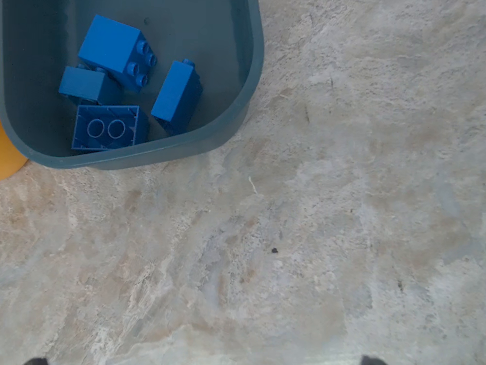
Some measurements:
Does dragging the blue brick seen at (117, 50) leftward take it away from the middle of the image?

yes

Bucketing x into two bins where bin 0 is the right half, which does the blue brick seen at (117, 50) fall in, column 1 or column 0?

column 1

